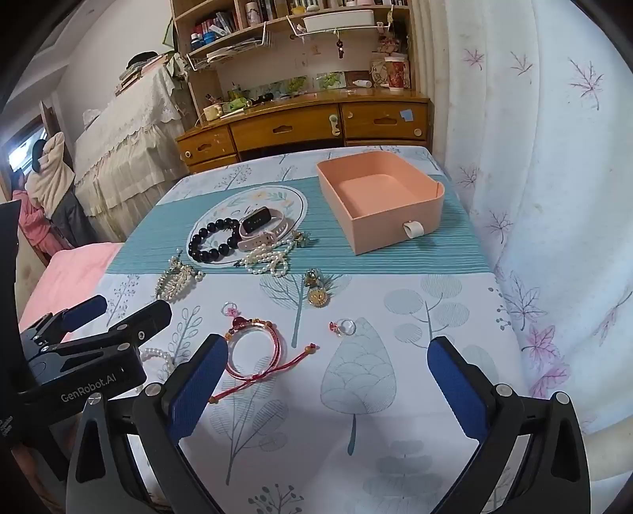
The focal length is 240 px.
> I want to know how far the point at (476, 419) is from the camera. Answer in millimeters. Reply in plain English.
In this image, the depth of the point at (476, 419) is roughly 57mm.
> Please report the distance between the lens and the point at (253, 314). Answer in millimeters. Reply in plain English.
The camera is separated from the point at (253, 314) by 235mm.
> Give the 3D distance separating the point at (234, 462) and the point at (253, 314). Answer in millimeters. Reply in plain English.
The segment joining the point at (234, 462) and the point at (253, 314) has a length of 146mm.
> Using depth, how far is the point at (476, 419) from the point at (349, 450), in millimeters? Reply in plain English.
Measured in 3D, the distance from the point at (476, 419) to the point at (349, 450) is 120mm.
